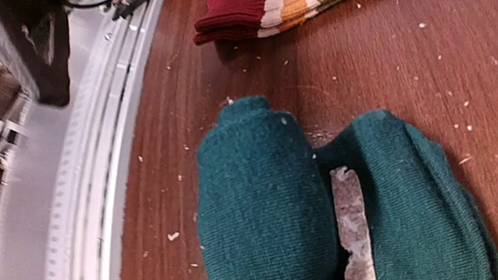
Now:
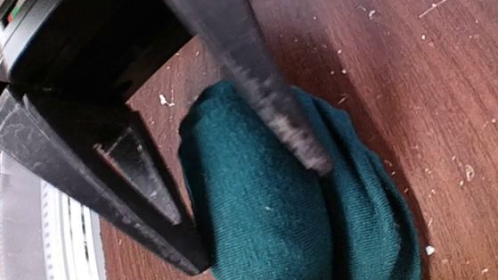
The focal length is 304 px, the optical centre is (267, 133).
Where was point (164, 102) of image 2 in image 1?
hidden
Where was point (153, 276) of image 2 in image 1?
out of view
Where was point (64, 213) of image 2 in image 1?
[82, 197]
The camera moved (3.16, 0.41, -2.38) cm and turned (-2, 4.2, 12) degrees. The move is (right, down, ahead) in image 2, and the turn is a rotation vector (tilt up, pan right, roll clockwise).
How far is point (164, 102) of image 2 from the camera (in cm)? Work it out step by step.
Same point in image 1: hidden, so can't triangulate
Estimated depth ~ 17.2 cm
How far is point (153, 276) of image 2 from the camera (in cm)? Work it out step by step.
Same point in image 1: out of view, so can't triangulate
Estimated depth ~ 14.9 cm
